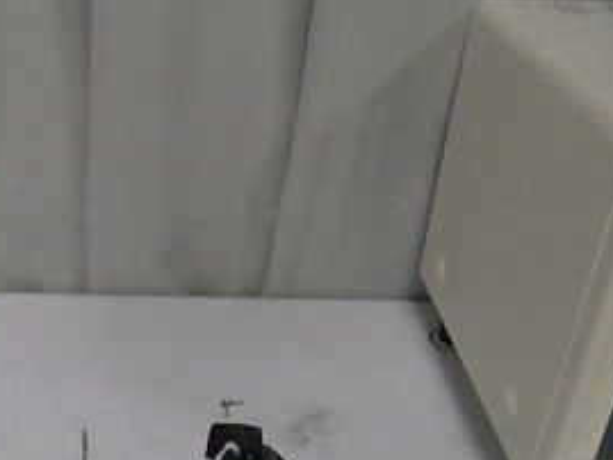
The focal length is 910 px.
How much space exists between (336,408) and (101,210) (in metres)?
0.179

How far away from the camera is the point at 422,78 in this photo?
0.519 metres

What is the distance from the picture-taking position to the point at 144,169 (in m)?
0.526

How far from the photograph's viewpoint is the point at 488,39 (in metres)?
0.480

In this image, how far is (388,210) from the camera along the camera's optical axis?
0.565m

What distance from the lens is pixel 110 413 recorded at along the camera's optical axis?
0.488m

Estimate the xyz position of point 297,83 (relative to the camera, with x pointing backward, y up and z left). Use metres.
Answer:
(-0.512, 0.081, 0.007)

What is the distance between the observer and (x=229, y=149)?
1.729 feet

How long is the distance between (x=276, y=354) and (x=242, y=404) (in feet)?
0.171

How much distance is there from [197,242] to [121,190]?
0.061 m

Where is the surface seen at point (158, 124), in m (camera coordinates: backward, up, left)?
(-0.511, 0.060, 0.084)

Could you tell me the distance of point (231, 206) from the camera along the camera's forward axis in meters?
0.551

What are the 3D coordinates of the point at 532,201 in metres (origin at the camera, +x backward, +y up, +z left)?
(-0.422, 0.012, -0.097)

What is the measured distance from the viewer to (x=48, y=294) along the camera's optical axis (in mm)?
575

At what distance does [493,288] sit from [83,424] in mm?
223

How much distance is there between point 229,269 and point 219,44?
0.154m

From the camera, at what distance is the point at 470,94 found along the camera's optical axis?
0.502 metres

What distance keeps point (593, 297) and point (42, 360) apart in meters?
0.308
